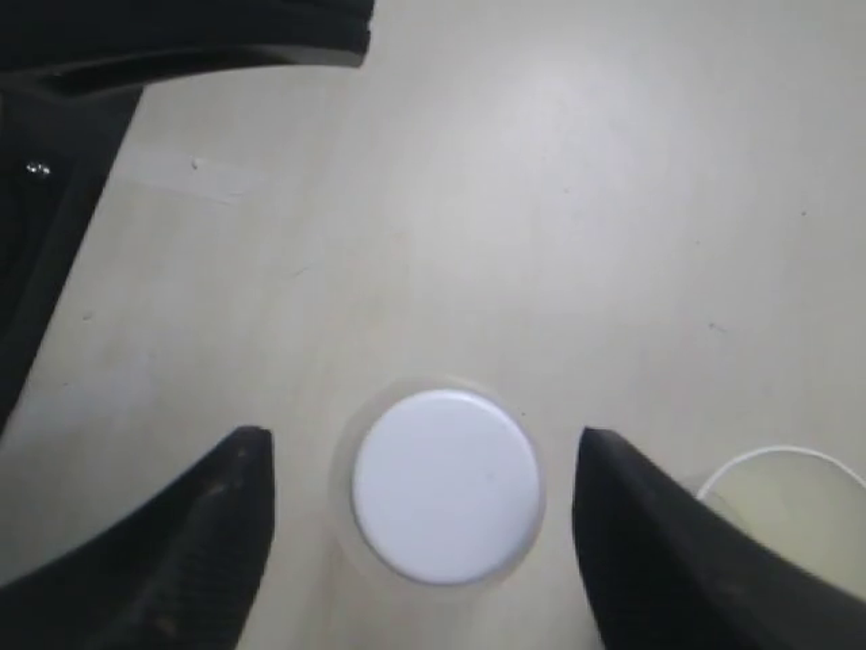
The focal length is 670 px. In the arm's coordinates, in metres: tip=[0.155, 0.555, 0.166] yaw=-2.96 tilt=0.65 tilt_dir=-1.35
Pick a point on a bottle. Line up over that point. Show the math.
Bottle: pixel (448, 484)
Spot straight below the gripper: (428, 477)
Error right in the picture ≈ 0.004 m
Error up in the picture ≈ -0.002 m
Picture right, in the arm's axes = (cos(yaw), sin(yaw)) = (cos(-2.96), sin(-2.96)) = (-0.984, -0.181)
Picture up, in the arm's axes = (-sin(yaw), cos(yaw)) = (0.181, -0.984)
Move = error right * picture right + error up * picture up = 0.004 * (-0.984, -0.181) + (-0.002) * (0.181, -0.984) = (-0.004, 0.001) m
Goal = tip + move = (0.155, 0.555) + (-0.004, 0.001) = (0.151, 0.556) m
Length of the move = sqrt((-0.004)^2 + 0.001^2) = 0.004 m
Lined up before moving (within 0.02 m)? 0.004 < 0.02, so yes
